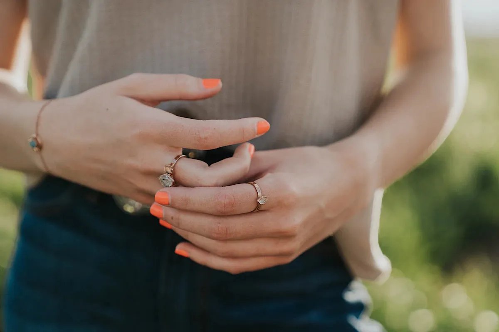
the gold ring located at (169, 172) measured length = 1.1in
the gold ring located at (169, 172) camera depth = 20.4in
